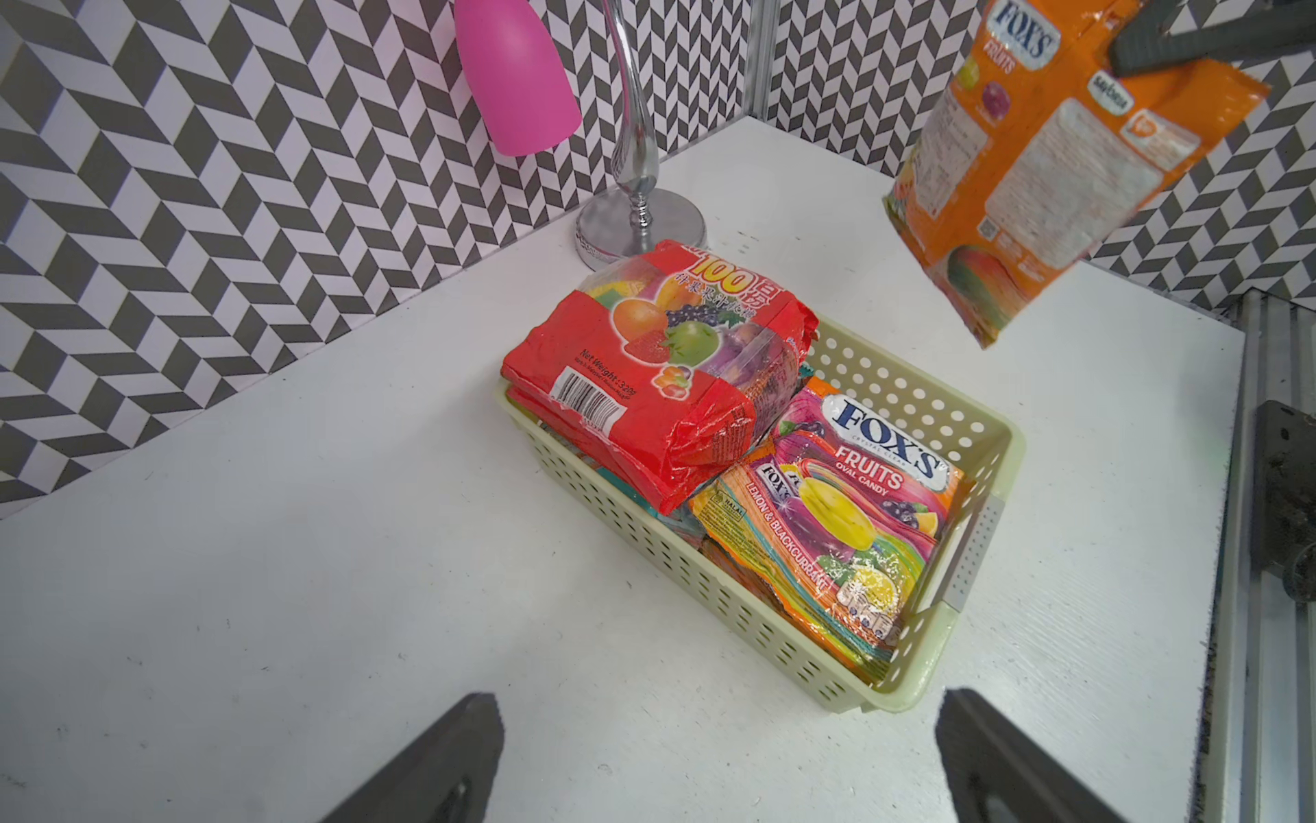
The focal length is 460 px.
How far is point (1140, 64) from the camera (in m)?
0.20
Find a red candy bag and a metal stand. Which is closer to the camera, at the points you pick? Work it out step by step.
Red candy bag: at (655, 370), depth ~ 28.0 cm
Metal stand: at (637, 215), depth ~ 51.0 cm
Comparison: 28.0 < 51.0
Answer: red candy bag
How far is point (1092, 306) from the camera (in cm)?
50.9
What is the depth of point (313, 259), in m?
0.40
